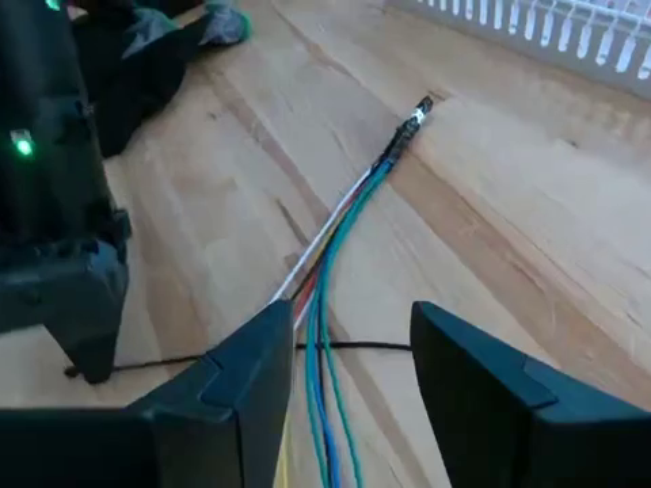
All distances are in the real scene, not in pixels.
As the crow flies, the spot at pixel <267, 96> to the spot at pixel <581, 262> is 27.6 cm.
The spot at pixel <174, 254> is at a depth of 30.2 cm.
The spot at pixel <98, 72> is more remote from the camera than the spot at pixel <4, 385> by 16.5 cm.
In the comparison between the spot at pixel <581, 262> and the spot at pixel <67, 54>, the closer to the camera is the spot at pixel <67, 54>.
